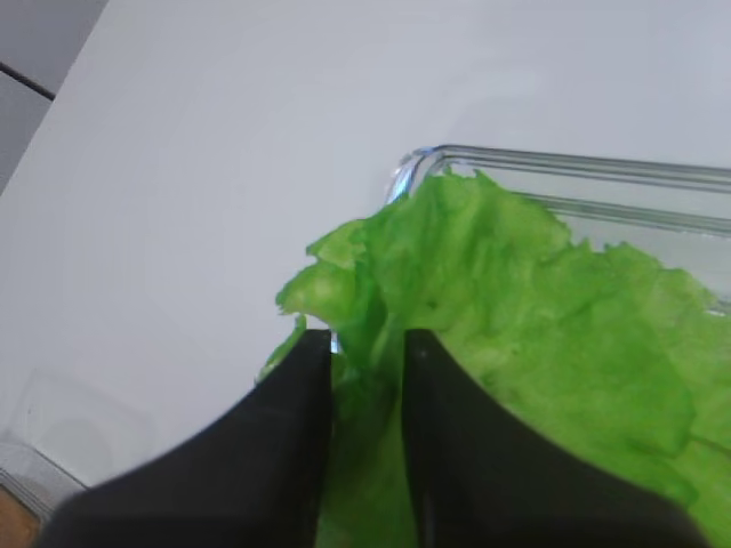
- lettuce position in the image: x=504, y=308
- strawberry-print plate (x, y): not in view
